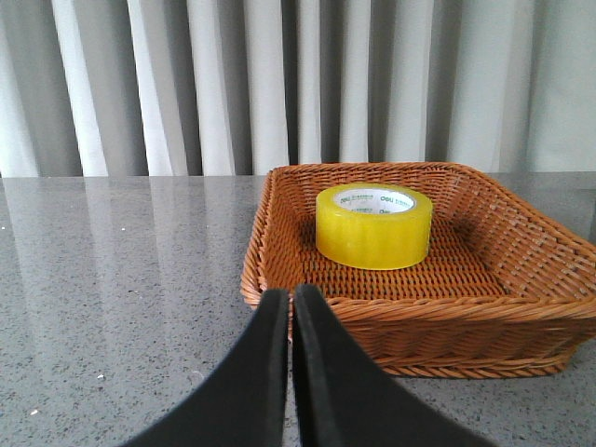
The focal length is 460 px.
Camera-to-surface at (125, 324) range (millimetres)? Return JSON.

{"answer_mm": 362}

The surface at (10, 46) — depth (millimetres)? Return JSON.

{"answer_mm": 717}

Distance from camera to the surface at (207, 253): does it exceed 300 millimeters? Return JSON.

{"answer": true}

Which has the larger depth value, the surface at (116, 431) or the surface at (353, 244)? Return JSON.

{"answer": "surface at (353, 244)"}

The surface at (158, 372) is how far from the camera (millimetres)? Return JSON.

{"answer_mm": 308}

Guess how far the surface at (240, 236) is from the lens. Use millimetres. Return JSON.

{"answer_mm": 525}

